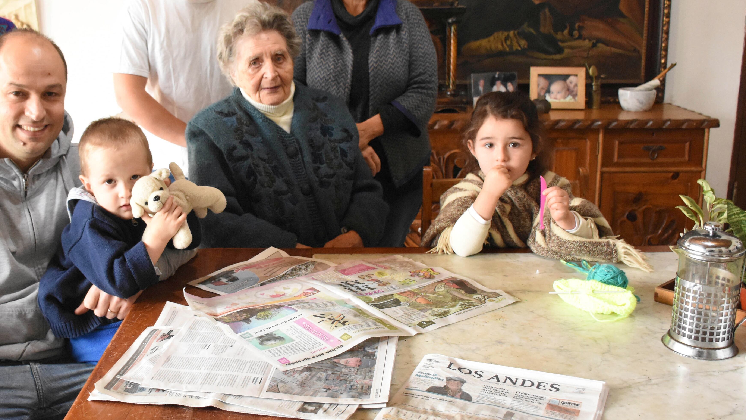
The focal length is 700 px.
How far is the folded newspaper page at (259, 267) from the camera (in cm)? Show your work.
Endpoints: (194, 286), (310, 257)
True size ≈ 28.1 cm
Size in the image = √((310 − 194)² + (286 − 257)²) = 120 px
Distance from the camera = focal length × true size / size in the image = 700 × 28.1 / 120 = 163.9 cm
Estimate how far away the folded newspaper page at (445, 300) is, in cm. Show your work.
Endpoints: (359, 297), (513, 300)
True size ≈ 31.4 cm
Size in the image = √((513 − 359)² + (300 − 297)²) = 154 px
Distance from the camera = focal length × true size / size in the image = 700 × 31.4 / 154 = 142.7 cm
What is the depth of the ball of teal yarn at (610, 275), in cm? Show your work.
Endpoints: (588, 271), (628, 280)
True size ≈ 8.5 cm
Size in the image = √((628 − 588)² + (280 − 271)²) = 41 px
Distance from the camera = focal length × true size / size in the image = 700 × 8.5 / 41 = 145.1 cm
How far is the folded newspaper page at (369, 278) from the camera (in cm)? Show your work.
Endpoints: (317, 282), (441, 268)
True size ≈ 28.5 cm
Size in the image = √((441 − 317)² + (282 − 268)²) = 125 px
Distance from the camera = focal length × true size / size in the image = 700 × 28.5 / 125 = 159.6 cm
